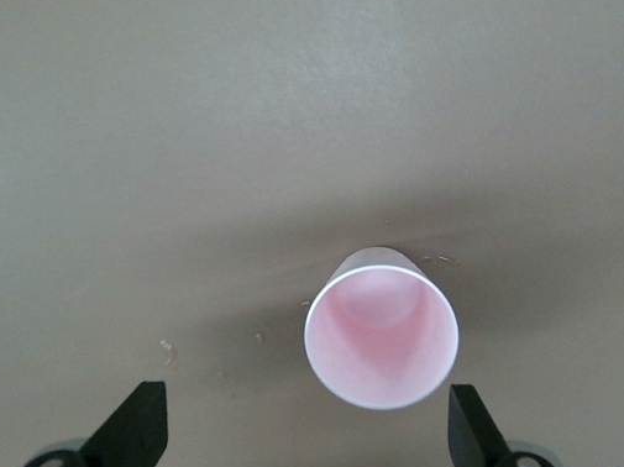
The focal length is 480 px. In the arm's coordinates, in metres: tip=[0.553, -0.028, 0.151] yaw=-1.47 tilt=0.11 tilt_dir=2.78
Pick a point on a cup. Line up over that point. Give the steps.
Cup: at (398, 319)
Where the gripper would land: (336, 263)
Error right in the image ≈ 0.041 m
Error up in the image ≈ -0.038 m
Image right, in the arm's axes = (cos(yaw), sin(yaw)) = (cos(-1.47), sin(-1.47)) = (0.101, -0.995)
Image up, in the arm's axes = (-sin(yaw), cos(yaw)) = (0.995, 0.101)
Move = error right × image right + error up × image up = 0.041 × (0.101, -0.995) + (-0.038) × (0.995, 0.101) = (-0.034, -0.045) m
New position = tip + move = (0.553, -0.028) + (-0.034, -0.045) = (0.519, -0.073) m
Distance to move = √((-0.034)² + (-0.045)²) = 0.056 m
Lined up before moving (within 0.02 m)? 0.056 ≥ 0.02, so no
